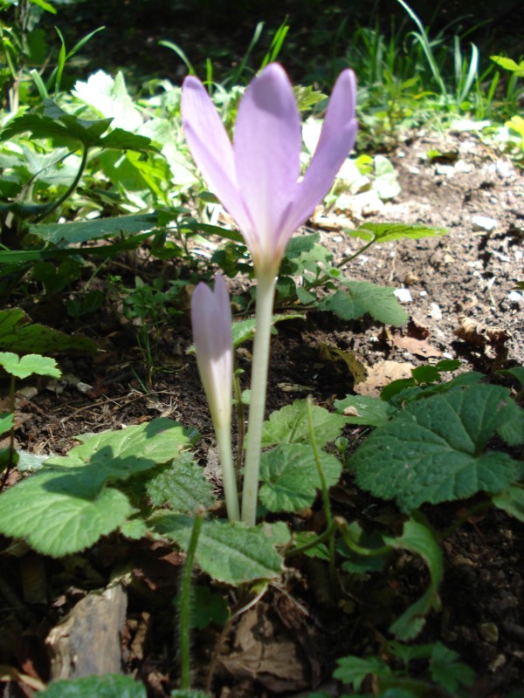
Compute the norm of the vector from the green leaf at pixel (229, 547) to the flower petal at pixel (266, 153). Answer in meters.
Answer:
About 0.115 metres
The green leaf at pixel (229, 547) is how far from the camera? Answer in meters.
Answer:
About 0.287 metres
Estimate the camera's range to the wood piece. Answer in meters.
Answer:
About 0.292 metres
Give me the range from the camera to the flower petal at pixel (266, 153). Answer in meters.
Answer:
About 0.258 metres
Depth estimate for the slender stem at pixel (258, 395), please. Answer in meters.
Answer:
About 0.286 metres
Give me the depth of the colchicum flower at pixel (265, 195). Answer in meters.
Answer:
About 0.263 metres
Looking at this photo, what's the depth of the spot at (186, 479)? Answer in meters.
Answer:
About 0.323 metres
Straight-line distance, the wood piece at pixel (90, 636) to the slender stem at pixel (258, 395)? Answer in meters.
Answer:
About 0.089 metres
